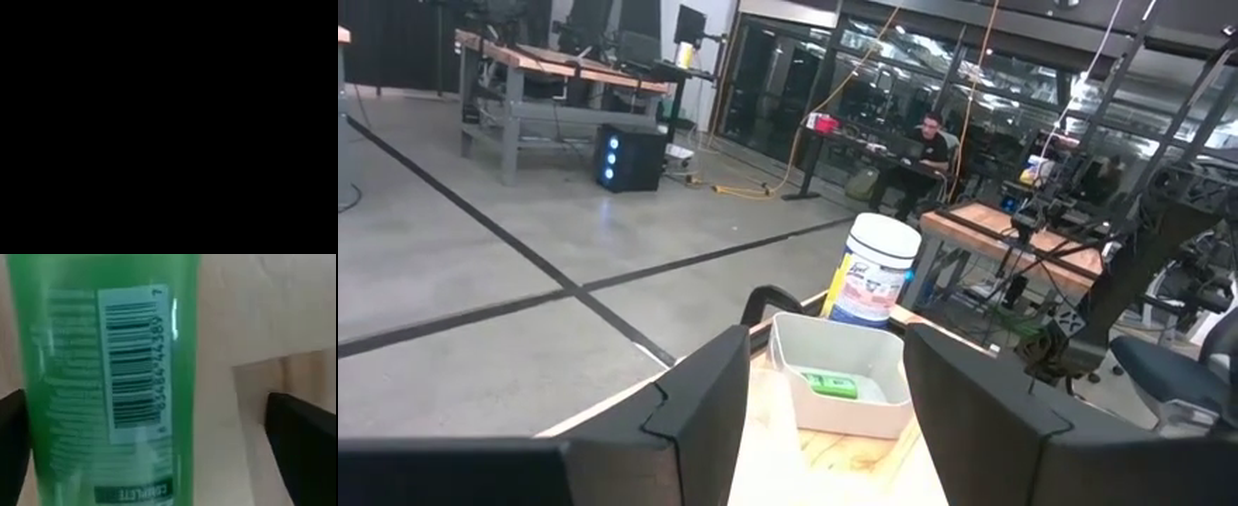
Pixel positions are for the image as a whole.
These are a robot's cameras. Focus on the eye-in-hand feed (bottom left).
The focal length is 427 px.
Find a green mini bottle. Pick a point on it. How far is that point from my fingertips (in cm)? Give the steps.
Where the fingertips would meet: at (154, 409), depth ≈ 10.9 cm
Green mini bottle: at (106, 388), depth ≈ 8.2 cm
Ahead = object depth - fingertip depth = 8.2 - 10.9 = -2.7 cm
Right of the fingertips ≈ -1.2 cm
Down from the fingertips ≈ -0.9 cm
Distance = √(ahead² + right² + down²) = √((-2.7)² + (-1.2)² + (-0.9)²) = 3.1 cm
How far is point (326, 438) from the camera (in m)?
0.08
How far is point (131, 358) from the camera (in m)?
0.08
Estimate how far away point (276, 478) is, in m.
0.12
